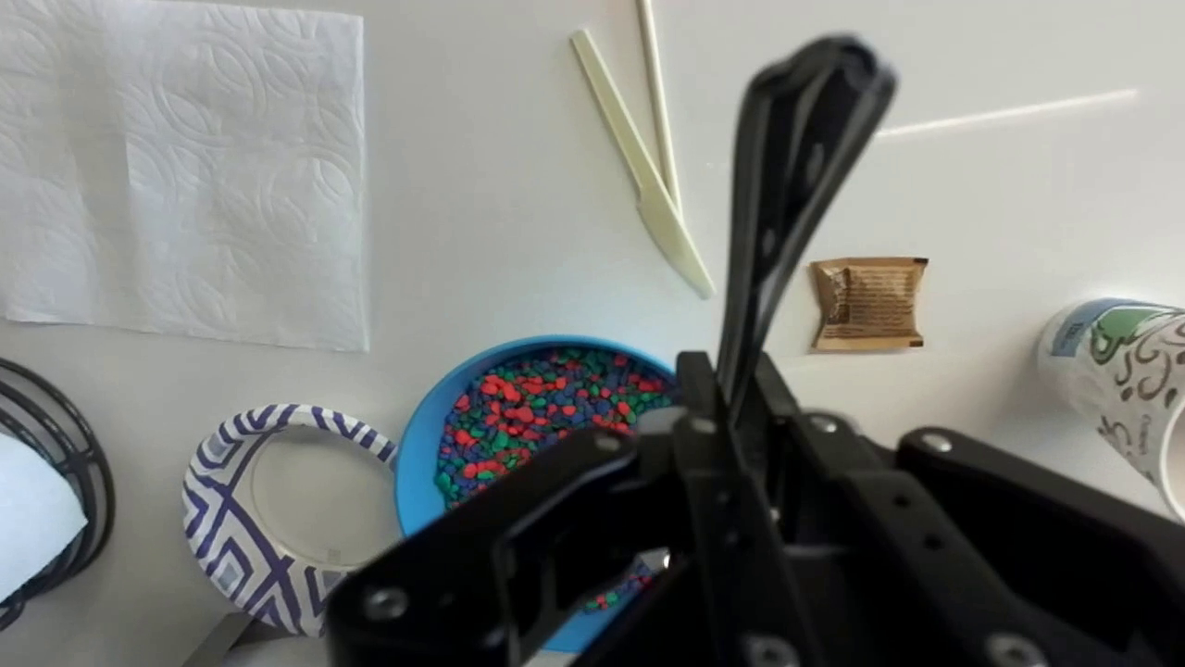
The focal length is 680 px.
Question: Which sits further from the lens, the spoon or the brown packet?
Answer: the brown packet

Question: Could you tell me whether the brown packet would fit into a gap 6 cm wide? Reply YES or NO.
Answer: YES

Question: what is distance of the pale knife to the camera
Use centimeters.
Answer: 34.4 cm

